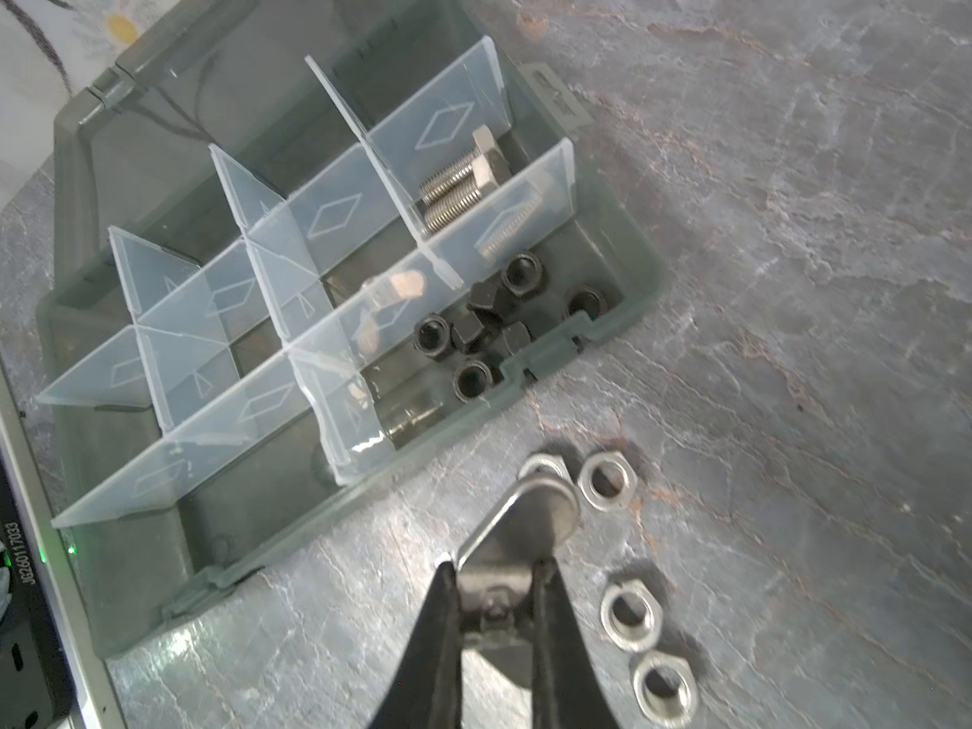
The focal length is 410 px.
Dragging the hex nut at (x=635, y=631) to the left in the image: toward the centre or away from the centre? toward the centre
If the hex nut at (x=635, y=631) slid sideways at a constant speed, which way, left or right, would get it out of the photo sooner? right
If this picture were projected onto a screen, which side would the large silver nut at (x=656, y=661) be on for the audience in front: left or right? right
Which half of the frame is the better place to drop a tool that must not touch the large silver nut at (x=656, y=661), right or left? left
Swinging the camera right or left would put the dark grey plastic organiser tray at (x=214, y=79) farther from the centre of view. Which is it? right
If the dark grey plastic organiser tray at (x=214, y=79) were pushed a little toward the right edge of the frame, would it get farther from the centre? no
